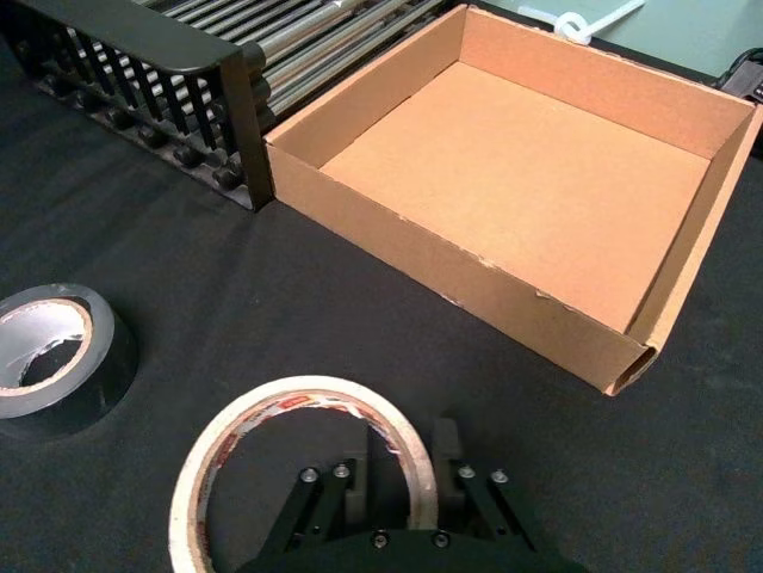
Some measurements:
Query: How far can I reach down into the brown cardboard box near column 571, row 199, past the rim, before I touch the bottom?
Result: 38 mm.
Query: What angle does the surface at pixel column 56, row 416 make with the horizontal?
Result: 89°.
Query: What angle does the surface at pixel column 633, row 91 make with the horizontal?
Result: 87°.
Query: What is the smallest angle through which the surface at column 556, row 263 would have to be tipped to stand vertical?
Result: 90°.
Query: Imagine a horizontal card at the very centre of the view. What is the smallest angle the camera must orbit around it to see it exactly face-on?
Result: 37°.
